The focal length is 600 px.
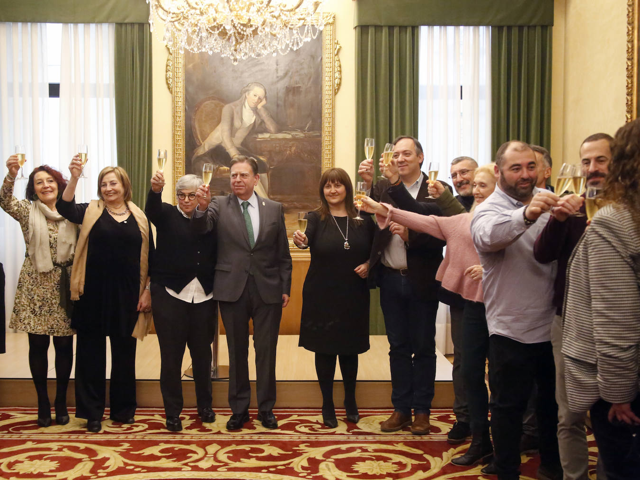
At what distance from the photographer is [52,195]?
3.85 m

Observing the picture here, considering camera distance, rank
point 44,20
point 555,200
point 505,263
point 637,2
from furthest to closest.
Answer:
point 44,20 > point 637,2 > point 505,263 > point 555,200

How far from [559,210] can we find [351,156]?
473cm

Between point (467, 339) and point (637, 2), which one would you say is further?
point (637, 2)

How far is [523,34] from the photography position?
664 centimetres

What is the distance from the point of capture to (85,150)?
132 inches

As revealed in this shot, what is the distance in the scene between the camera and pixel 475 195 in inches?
126

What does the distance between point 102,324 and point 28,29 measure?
4.44m

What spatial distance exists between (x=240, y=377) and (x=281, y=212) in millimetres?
1090

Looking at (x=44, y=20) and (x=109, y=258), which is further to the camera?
(x=44, y=20)

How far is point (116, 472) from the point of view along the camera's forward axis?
3120 millimetres

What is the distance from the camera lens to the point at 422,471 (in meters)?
3.16

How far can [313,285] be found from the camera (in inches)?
150

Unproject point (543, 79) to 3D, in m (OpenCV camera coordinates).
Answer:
(2.47, -1.77, 6.67)

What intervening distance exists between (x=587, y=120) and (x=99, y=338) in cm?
496

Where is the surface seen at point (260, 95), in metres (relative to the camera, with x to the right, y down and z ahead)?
(-0.66, -1.59, 6.65)

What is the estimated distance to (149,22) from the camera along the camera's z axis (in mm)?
6463

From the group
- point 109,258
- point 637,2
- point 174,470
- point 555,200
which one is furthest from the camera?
point 637,2

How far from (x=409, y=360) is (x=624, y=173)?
215 cm

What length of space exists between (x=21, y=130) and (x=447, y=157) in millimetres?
4729

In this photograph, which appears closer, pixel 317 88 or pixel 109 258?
pixel 109 258

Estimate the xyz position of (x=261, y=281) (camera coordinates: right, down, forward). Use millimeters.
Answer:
(-368, 263, 3794)

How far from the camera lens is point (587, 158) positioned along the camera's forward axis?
2.74m
